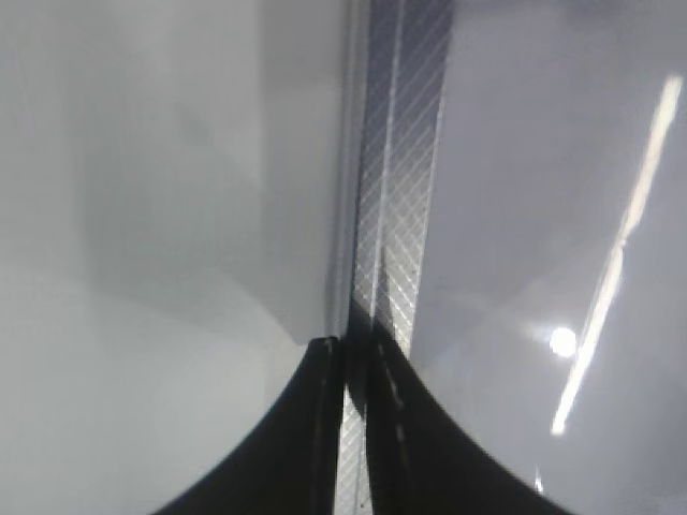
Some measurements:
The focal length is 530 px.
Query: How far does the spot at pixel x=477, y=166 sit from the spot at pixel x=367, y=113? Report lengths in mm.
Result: 30 millimetres
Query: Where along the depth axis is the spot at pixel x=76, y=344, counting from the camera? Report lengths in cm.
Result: 13.2 centimetres
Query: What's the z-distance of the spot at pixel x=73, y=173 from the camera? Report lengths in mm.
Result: 112 millimetres
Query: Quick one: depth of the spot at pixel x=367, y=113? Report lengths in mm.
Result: 113 millimetres
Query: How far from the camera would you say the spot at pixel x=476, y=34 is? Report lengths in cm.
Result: 10.9 centimetres
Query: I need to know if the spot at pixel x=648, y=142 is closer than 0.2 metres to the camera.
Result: yes
